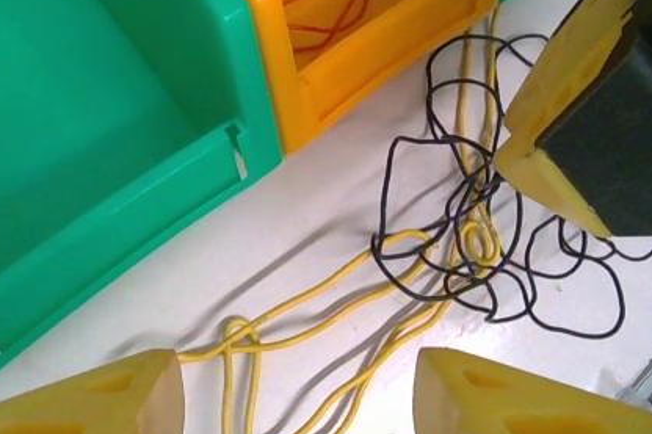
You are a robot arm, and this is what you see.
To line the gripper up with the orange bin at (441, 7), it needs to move 5.6 centimeters to the right.
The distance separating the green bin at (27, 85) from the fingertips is 16.9 centimeters.
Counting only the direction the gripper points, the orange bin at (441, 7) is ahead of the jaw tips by 16.9 centimeters.
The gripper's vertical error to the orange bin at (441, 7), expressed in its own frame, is 1.9 centimeters up.
